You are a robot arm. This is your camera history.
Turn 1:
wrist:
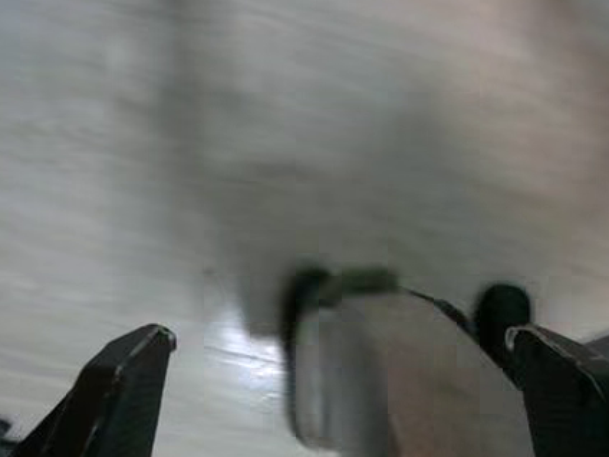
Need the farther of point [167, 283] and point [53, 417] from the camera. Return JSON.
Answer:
{"answer": "point [167, 283]"}
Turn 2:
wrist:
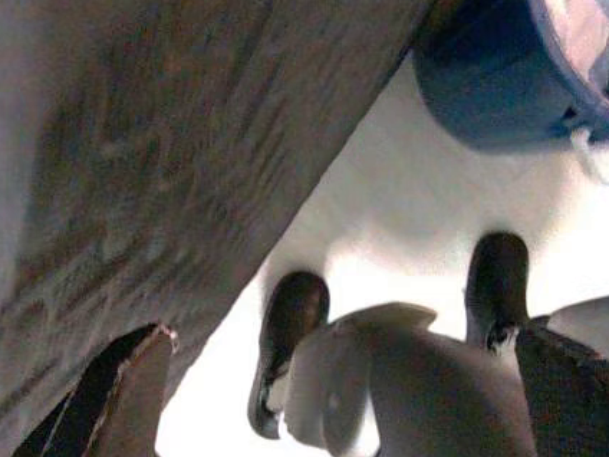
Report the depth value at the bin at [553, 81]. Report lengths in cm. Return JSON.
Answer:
{"answer_cm": 40.2}
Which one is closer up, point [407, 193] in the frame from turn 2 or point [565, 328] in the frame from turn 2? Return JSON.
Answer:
{"answer": "point [565, 328] in the frame from turn 2"}
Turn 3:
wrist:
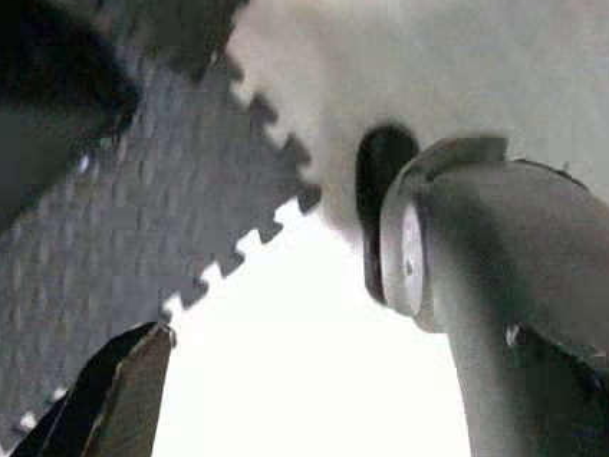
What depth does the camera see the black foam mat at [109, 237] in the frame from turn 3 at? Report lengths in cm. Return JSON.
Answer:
{"answer_cm": 59.6}
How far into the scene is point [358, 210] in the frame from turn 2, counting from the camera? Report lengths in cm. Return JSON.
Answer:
{"answer_cm": 63.6}
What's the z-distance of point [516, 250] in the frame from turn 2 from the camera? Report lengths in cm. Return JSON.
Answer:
{"answer_cm": 65.2}
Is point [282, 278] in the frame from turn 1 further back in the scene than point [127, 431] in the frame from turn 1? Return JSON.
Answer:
{"answer": true}
